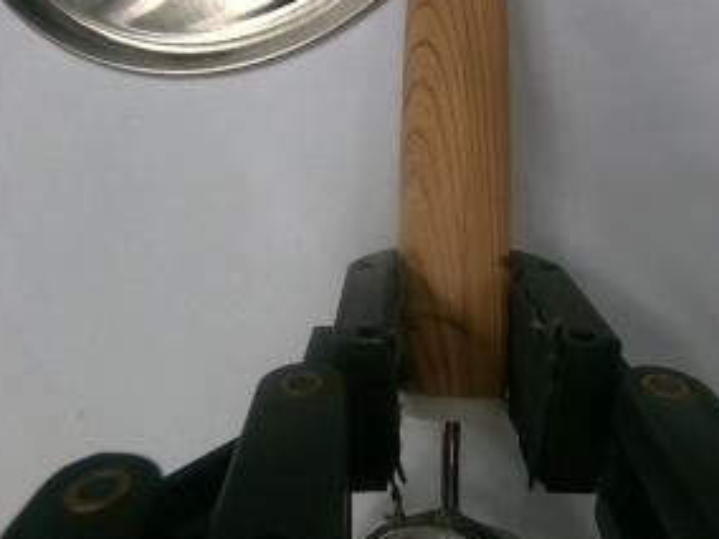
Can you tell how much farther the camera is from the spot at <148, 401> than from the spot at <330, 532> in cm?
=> 8.5 cm
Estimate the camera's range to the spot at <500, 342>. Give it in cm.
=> 9.1 cm
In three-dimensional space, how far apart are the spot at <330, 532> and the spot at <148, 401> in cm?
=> 9.8 cm
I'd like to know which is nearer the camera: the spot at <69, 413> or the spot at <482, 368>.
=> the spot at <482, 368>
